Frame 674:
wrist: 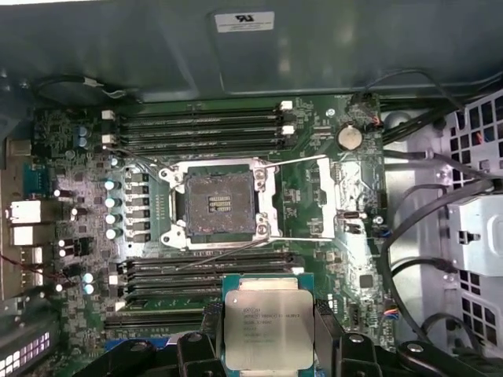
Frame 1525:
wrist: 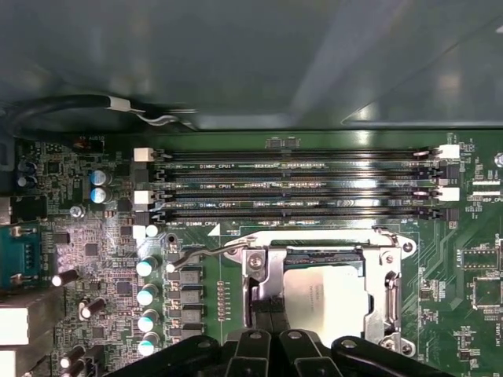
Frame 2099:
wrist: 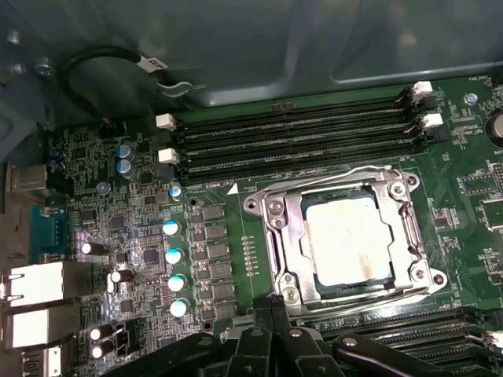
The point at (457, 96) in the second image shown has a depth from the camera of 0.112m.
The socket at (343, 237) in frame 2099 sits 0.165m from the camera.
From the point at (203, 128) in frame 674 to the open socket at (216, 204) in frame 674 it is 0.067m.
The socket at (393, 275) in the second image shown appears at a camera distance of 0.162m.
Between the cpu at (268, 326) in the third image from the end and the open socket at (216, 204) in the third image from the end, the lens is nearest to the cpu.
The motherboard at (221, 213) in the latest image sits 0.168m from the camera.
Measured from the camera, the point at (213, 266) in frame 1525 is 0.166m away.
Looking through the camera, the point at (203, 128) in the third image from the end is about 0.269m away.
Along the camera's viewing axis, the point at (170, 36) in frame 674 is 0.171m out.
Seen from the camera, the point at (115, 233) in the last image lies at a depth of 0.171m.
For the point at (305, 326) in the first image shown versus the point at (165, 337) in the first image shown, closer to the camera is the point at (305, 326) in the first image shown.
